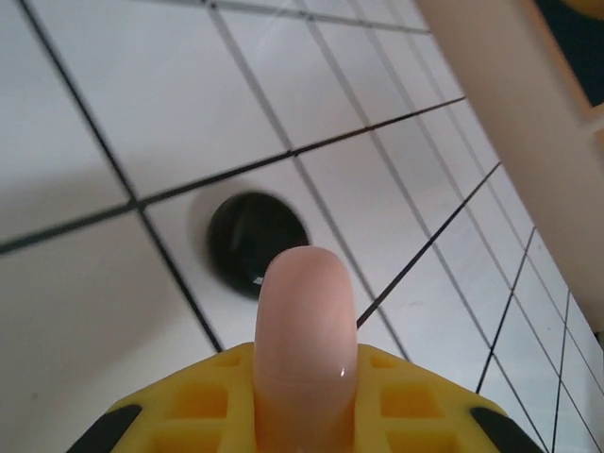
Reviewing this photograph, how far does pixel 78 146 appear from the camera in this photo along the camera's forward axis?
136mm

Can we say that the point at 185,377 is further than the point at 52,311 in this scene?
No

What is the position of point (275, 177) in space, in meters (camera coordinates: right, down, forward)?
(-0.013, -0.027, 0.200)

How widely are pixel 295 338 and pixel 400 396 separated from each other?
0.023 meters

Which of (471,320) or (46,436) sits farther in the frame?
(471,320)

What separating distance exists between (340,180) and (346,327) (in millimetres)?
174

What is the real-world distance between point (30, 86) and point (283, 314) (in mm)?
131

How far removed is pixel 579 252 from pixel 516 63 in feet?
0.957

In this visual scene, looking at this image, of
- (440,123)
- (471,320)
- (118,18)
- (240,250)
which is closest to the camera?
(240,250)

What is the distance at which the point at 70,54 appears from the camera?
0.147 metres

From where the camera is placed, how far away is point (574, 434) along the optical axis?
13.48 inches

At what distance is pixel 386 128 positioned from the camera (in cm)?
30.9

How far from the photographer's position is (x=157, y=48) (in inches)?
6.98

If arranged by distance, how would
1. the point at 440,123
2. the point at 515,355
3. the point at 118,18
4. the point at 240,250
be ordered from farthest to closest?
1. the point at 440,123
2. the point at 515,355
3. the point at 118,18
4. the point at 240,250

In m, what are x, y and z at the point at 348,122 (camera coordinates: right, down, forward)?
(0.035, -0.078, 0.273)

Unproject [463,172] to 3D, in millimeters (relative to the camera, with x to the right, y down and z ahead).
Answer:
(175, -60, 397)

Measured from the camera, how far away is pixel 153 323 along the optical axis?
13.2 cm

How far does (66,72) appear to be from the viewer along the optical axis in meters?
0.143

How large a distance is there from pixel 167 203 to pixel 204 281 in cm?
3.5

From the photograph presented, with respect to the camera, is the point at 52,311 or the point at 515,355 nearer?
the point at 52,311

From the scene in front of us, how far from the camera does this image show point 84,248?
12.5 cm

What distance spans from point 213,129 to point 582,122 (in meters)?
0.539

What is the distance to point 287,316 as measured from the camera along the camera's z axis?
7.0cm
